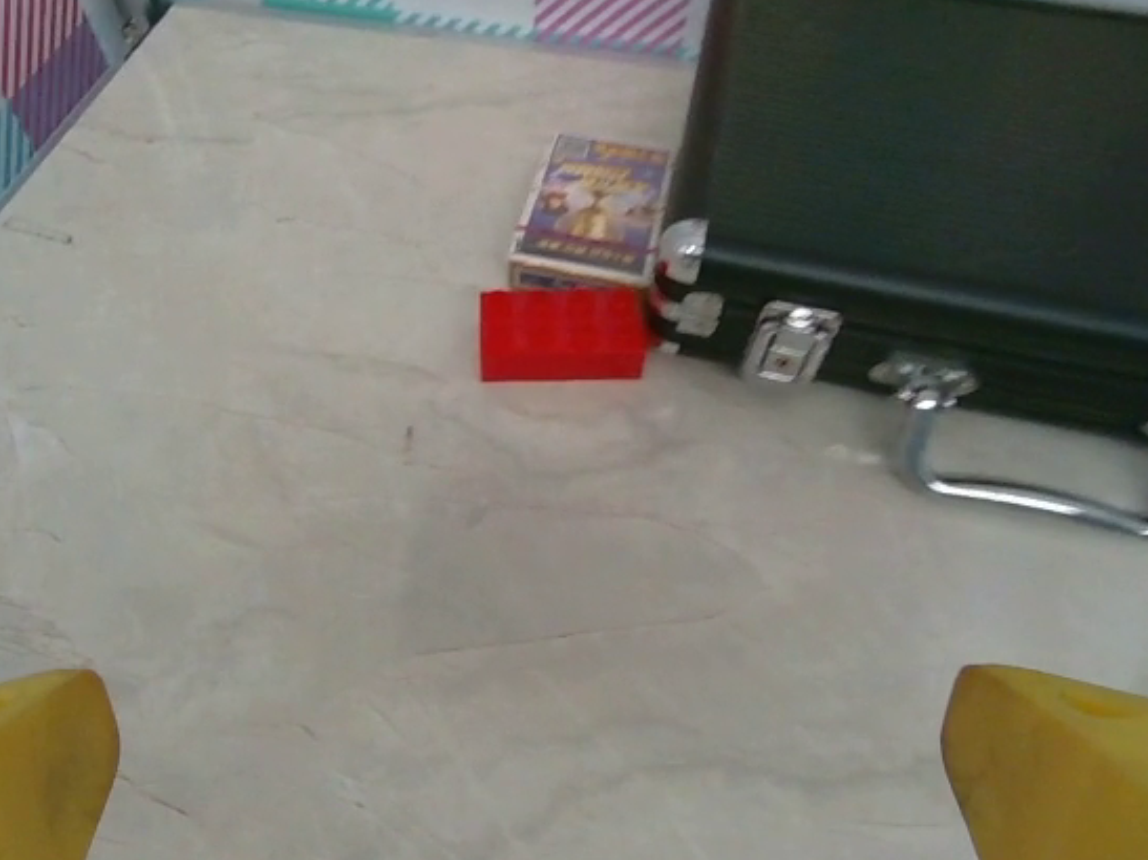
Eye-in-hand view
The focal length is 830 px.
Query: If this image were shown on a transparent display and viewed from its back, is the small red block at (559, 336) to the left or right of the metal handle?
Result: right
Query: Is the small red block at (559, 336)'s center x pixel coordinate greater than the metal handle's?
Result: no
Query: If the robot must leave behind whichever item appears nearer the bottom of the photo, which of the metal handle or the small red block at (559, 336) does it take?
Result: the small red block
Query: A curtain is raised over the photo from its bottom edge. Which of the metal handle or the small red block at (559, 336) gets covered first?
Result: the metal handle
